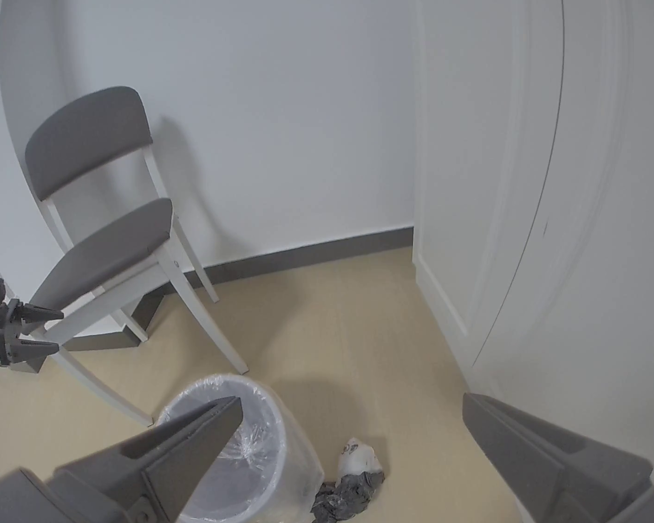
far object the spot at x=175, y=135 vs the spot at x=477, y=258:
spot at x=175, y=135
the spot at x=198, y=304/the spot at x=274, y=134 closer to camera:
spot at x=198, y=304
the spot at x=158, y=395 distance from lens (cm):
58.7
